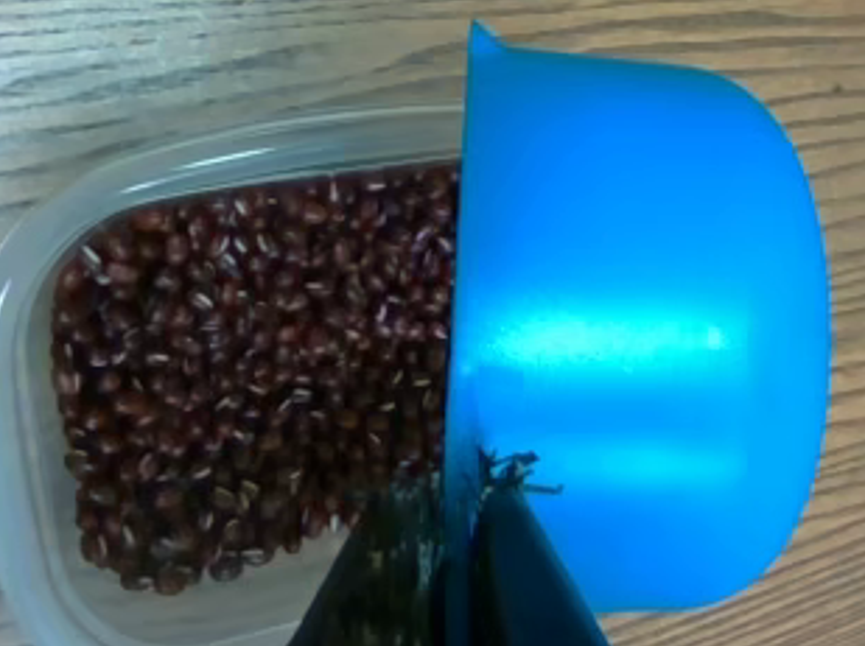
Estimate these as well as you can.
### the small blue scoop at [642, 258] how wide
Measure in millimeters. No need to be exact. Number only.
45

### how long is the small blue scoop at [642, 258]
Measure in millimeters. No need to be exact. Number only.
70

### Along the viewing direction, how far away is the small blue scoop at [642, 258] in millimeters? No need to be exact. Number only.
103

